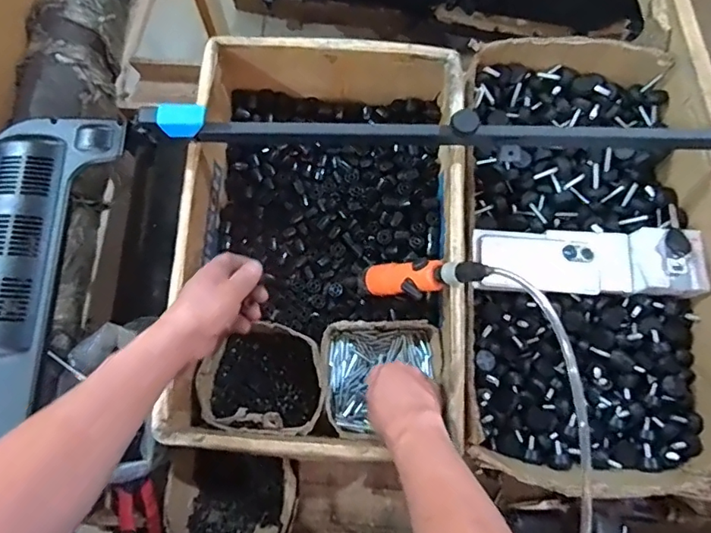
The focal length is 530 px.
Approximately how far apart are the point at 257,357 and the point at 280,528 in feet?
0.743

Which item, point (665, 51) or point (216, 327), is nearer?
point (216, 327)

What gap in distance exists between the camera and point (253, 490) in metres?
0.755

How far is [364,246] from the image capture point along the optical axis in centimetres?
77.5

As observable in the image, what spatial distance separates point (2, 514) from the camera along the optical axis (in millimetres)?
395

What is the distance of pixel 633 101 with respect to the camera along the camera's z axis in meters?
0.801

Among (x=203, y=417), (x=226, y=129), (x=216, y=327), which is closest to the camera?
(x=216, y=327)

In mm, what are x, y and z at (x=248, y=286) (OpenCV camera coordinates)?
(-125, 23, 605)

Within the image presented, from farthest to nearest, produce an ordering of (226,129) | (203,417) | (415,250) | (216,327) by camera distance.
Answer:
1. (415,250)
2. (203,417)
3. (226,129)
4. (216,327)

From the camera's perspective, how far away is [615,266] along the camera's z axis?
2.405ft

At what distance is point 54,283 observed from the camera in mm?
572

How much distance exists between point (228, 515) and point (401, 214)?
0.486m

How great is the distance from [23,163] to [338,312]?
0.443 m

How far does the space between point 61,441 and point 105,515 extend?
396 mm

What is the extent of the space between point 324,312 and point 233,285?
0.207 meters

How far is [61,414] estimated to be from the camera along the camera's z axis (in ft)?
1.475

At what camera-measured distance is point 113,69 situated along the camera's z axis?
2.517 feet

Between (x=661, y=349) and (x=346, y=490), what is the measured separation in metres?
0.476

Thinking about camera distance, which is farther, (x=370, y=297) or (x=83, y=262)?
(x=370, y=297)

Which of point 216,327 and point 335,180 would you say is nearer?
point 216,327

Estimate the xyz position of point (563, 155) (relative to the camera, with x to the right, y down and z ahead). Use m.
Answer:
(0.306, -0.166, 0.788)

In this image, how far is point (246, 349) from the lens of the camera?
747mm

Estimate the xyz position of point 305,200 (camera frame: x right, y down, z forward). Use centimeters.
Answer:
(-8.0, -10.4, 80.9)
